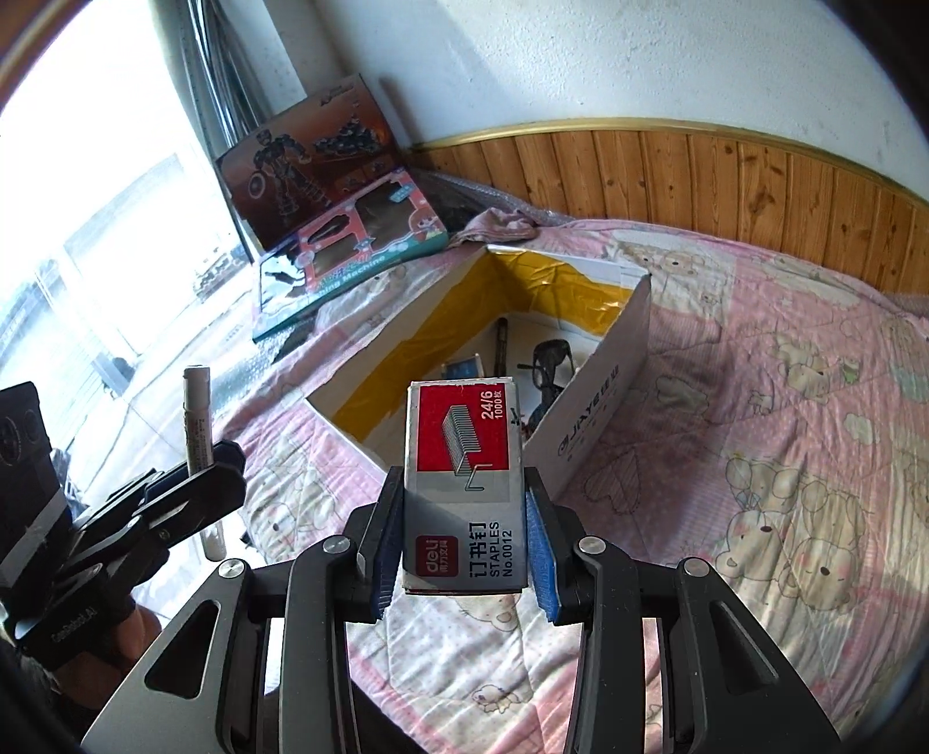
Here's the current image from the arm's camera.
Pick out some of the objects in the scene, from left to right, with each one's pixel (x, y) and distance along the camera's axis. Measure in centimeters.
- black sunglasses: [548, 355], 41.3 cm
- white cardboard box: [601, 308], 39.5 cm

